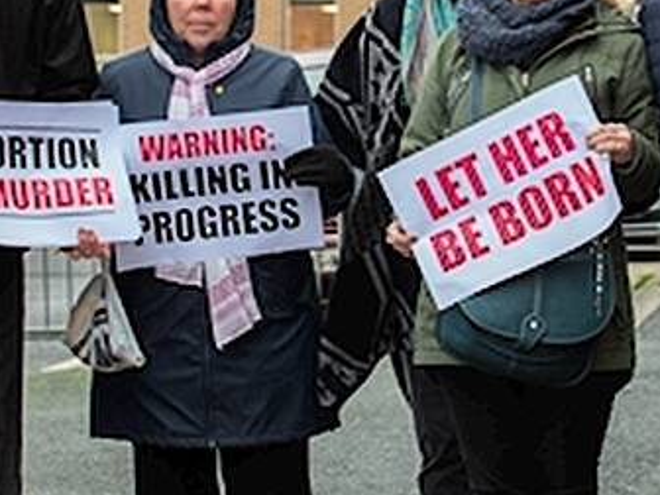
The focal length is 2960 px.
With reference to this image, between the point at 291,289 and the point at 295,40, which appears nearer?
the point at 291,289

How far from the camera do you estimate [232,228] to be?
7.22m

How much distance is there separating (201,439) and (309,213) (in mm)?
616

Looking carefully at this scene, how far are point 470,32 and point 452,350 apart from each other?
2.39 feet

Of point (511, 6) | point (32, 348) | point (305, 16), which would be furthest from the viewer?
point (305, 16)

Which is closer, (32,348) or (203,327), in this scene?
(203,327)

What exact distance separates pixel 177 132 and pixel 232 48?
0.26 m

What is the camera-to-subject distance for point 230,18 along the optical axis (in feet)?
24.0

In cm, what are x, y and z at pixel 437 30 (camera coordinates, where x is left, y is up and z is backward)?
(-26, 53, -721)

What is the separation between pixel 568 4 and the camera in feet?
22.0

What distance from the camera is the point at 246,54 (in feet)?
24.0

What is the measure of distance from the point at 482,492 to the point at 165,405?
88cm

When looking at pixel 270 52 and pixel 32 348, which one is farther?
pixel 32 348

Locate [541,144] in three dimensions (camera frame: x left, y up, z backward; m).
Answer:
(-0.48, 0.23, -6.68)

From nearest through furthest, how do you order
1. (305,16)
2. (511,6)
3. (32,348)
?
(511,6) → (32,348) → (305,16)

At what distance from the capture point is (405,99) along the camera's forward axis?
286 inches

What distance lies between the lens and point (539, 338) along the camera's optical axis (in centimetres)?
656

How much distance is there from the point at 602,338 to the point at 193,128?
122 cm

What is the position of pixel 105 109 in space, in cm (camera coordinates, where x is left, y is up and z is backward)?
(54, 33, -717)

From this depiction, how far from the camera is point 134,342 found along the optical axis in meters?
7.18

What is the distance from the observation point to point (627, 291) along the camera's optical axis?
6.81m

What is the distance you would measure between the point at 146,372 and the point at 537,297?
3.65 feet

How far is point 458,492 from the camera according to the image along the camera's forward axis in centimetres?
729
